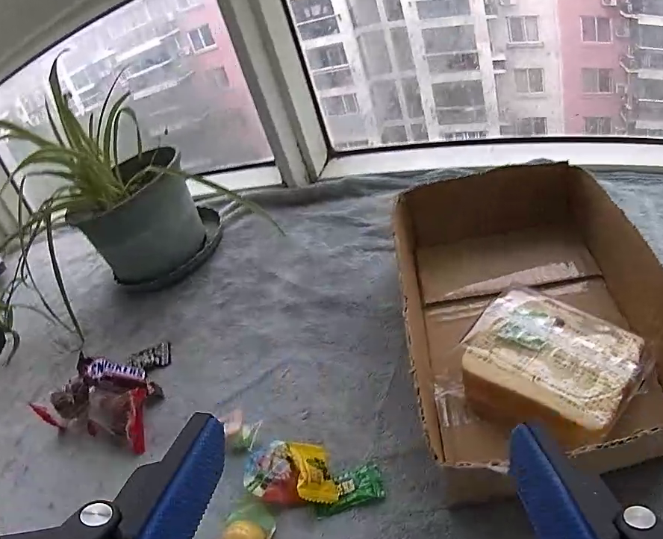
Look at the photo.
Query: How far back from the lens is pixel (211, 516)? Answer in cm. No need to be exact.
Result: The depth is 27 centimeters.
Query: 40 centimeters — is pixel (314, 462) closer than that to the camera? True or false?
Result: true
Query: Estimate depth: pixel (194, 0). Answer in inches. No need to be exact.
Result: 19 inches, roughly.
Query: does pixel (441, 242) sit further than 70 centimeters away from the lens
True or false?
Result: false
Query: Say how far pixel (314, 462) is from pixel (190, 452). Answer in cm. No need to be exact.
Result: ~20 centimeters
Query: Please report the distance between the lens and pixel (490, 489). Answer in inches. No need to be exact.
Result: Pixel (490, 489) sits about 8 inches away.
